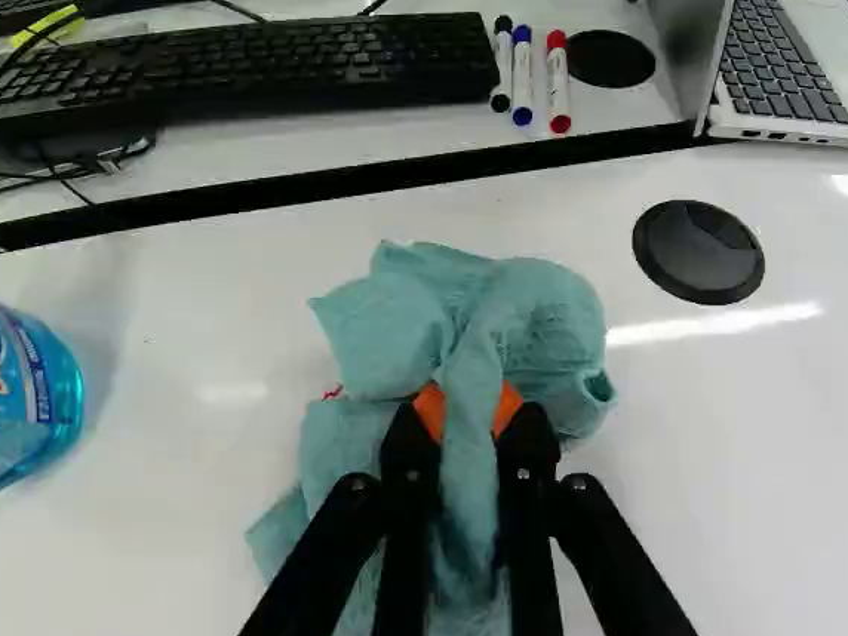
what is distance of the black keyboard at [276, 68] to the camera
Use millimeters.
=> 283 millimeters
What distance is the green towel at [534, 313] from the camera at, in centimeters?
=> 14.7 centimeters
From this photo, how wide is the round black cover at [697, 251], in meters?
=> 0.089 meters
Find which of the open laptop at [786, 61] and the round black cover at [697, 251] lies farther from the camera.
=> The open laptop
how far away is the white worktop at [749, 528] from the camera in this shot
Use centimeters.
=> 18.3 centimeters
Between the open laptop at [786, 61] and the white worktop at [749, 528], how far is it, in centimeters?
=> 40.5 centimeters
